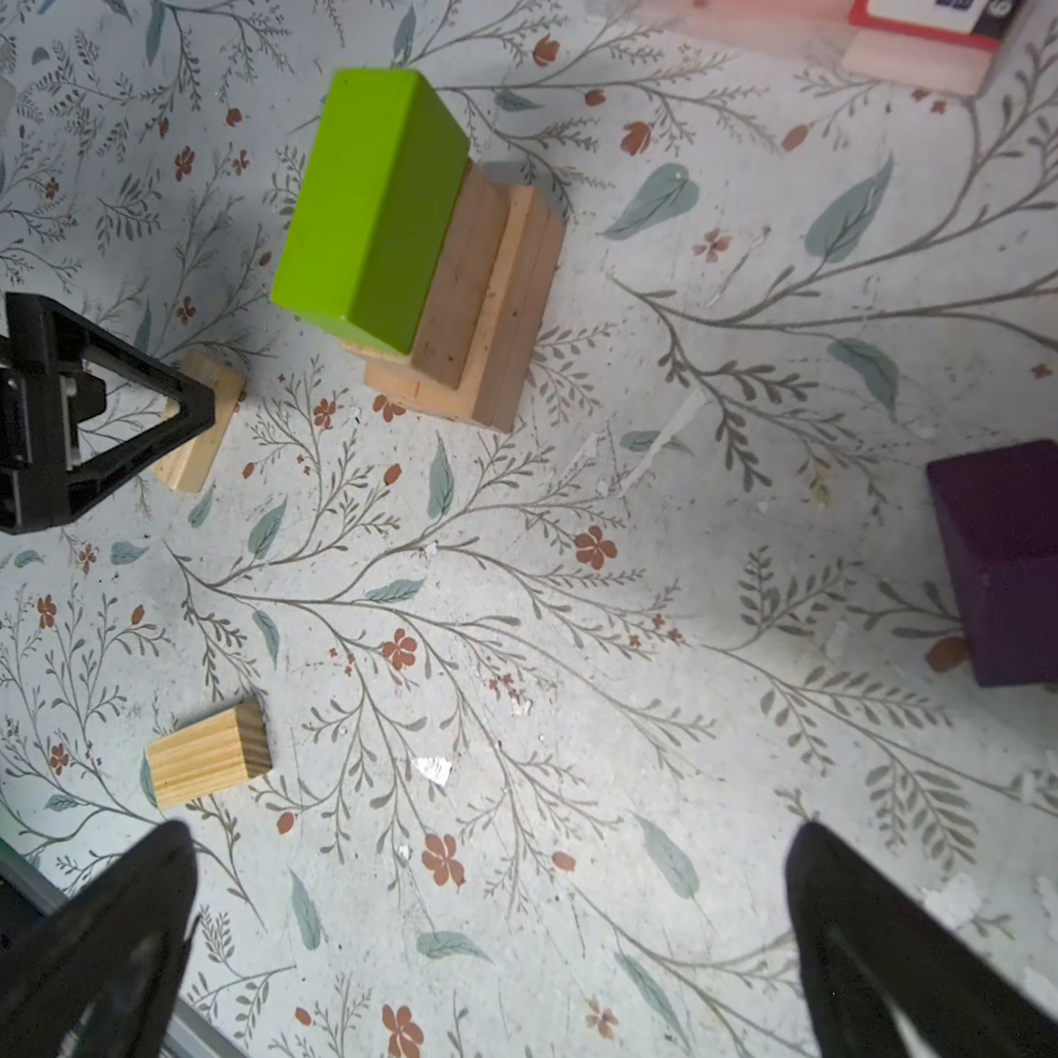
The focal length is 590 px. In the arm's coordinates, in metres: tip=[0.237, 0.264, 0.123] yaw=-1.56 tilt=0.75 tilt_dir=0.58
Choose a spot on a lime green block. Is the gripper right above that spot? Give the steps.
Lime green block: pixel (367, 201)
Where the gripper would land: (641, 727)
Gap right in the picture ≈ -0.043 m
Gap up in the picture ≈ 0.131 m
Picture right, in the arm's axes = (cos(yaw), sin(yaw)) = (cos(-1.56), sin(-1.56)) = (0.011, -1.000)
Picture up, in the arm's axes = (-sin(yaw), cos(yaw)) = (1.000, 0.011)
Move = gap right × picture right + gap up × picture up = -0.043 × (0.011, -1.000) + 0.131 × (1.000, 0.011) = (0.131, 0.044) m
Goal = tip + move = (0.237, 0.264) + (0.131, 0.044) = (0.368, 0.308) m
Length of the move = √(0.131² + 0.044²) = 0.138 m
Lined up (within 0.02 m)? 0.138 ≥ 0.02, so no
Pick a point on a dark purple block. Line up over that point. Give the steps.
Dark purple block: pixel (1032, 558)
Where the gripper would land: (641, 727)
Gap right in the picture ≈ 0.096 m
Gap up in the picture ≈ 0.047 m
Picture right, in the arm's axes = (cos(yaw), sin(yaw)) = (cos(-1.56), sin(-1.56)) = (0.011, -1.000)
Picture up, in the arm's axes = (-sin(yaw), cos(yaw)) = (1.000, 0.011)
Move = gap right × picture right + gap up × picture up = 0.096 × (0.011, -1.000) + 0.047 × (1.000, 0.011) = (0.048, -0.095) m
Goal = tip + move = (0.237, 0.264) + (0.048, -0.095) = (0.285, 0.169) m
Length of the move = √(0.048² + (-0.095)²) = 0.106 m
Already lined up (within 0.02 m)? 0.106 ≥ 0.02, so no
